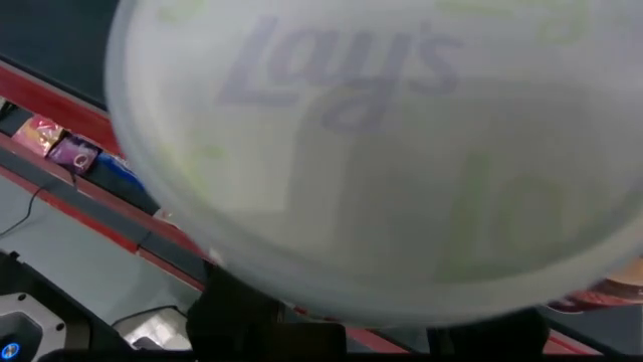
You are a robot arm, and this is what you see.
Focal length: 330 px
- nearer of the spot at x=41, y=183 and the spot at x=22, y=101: spot at x=22, y=101
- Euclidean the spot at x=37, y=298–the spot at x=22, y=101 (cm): 22
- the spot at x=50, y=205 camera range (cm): 119
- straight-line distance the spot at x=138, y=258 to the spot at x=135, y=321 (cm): 26
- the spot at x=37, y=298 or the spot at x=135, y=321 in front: spot at x=37, y=298
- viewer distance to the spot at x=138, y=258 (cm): 111
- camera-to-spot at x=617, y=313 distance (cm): 24
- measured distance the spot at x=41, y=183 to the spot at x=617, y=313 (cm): 152
